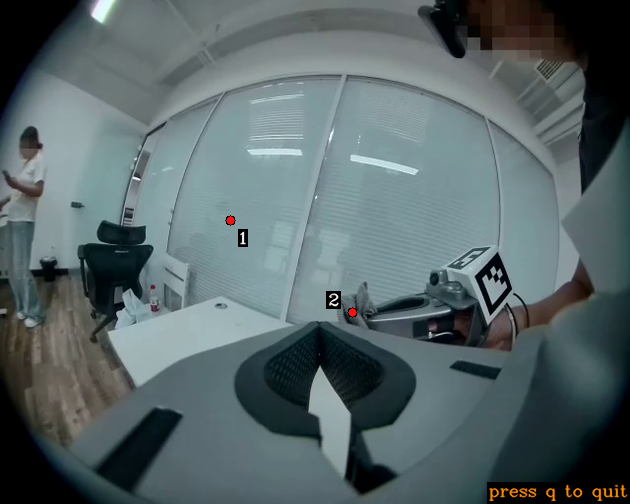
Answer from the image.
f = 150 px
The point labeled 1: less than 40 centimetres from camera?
No
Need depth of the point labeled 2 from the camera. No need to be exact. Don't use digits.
Fifteen centimetres
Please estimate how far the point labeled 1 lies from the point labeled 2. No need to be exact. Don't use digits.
Eighty-five centimetres
